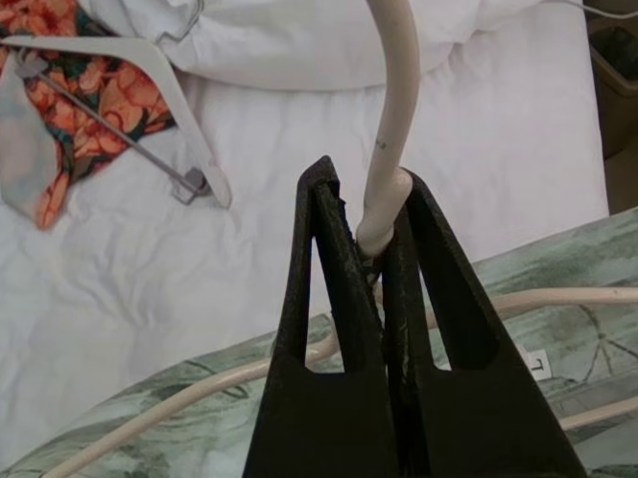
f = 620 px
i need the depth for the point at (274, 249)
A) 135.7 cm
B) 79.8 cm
B) 79.8 cm
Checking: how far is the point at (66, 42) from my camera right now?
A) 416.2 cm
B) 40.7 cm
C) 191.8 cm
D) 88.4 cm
D) 88.4 cm
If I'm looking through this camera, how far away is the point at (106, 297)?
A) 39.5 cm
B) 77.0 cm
B) 77.0 cm
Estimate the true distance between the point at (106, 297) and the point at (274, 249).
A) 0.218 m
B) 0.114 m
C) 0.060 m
A) 0.218 m
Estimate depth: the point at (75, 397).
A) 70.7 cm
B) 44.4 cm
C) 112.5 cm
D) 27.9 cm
A) 70.7 cm
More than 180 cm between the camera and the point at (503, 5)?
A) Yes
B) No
B) No
